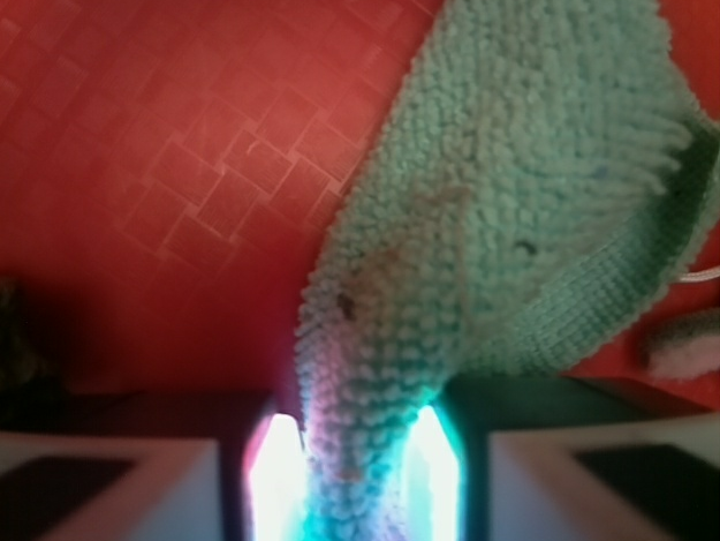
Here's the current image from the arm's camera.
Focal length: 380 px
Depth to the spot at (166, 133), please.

6.4 centimeters.

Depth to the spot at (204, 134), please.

6.5 centimeters.

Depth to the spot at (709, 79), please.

9.0 centimeters.

